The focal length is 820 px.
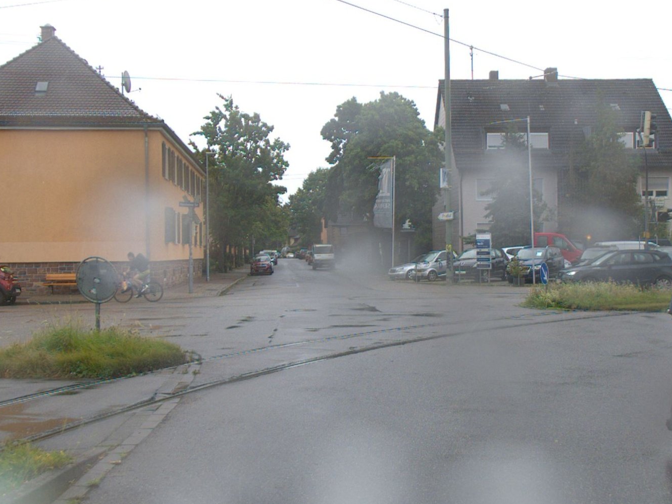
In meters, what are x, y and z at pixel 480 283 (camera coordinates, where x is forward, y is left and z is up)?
(36.19, -6.45, -1.32)

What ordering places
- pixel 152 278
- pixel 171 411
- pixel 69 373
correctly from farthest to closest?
1. pixel 152 278
2. pixel 69 373
3. pixel 171 411

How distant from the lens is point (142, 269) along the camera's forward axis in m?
28.9

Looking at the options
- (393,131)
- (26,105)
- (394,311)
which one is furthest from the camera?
(393,131)

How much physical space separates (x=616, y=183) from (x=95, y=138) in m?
34.1

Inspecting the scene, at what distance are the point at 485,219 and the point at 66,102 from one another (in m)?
30.0

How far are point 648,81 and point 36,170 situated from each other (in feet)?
152

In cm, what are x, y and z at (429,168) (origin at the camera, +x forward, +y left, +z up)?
(5298, -610, 519)

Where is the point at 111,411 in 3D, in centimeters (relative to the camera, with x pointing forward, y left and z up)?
(827, 226, -153)

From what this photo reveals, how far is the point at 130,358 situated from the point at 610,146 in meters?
46.8

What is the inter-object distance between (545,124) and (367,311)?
41050 mm

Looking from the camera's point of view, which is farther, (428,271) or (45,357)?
(428,271)

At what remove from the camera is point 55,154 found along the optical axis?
34.0 metres

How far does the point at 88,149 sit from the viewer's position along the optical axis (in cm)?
3414

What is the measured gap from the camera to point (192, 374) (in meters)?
10.4

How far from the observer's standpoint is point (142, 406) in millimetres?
8330

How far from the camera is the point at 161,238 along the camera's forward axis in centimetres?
3446

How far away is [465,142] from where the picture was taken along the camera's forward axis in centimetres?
5615

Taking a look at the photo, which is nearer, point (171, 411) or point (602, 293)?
point (171, 411)

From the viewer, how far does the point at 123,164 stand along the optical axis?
34.3 meters

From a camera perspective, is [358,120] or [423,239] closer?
[358,120]

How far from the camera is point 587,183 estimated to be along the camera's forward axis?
52.6 metres

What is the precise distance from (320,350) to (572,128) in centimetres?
4423
